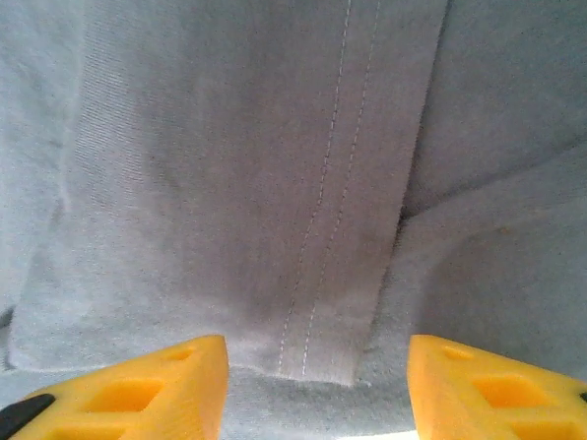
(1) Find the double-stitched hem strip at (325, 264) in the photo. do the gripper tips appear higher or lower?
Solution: Lower
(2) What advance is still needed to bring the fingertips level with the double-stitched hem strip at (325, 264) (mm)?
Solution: ~24 millimetres
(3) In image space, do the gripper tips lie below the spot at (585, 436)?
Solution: No
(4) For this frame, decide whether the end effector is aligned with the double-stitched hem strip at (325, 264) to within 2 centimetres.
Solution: Yes
